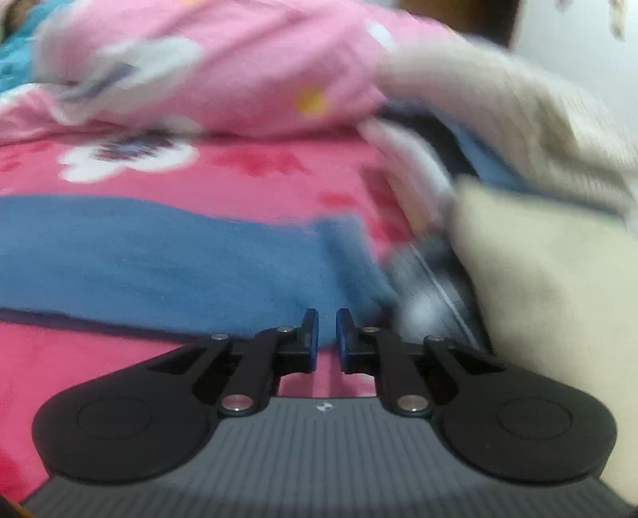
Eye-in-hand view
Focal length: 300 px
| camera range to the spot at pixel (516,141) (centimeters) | 16.1 |
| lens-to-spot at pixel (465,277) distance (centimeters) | 14.1 |
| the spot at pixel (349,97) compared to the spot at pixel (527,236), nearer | spot at pixel (527,236) |
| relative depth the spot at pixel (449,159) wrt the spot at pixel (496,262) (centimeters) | 8.9 |
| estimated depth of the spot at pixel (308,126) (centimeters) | 43.3 |
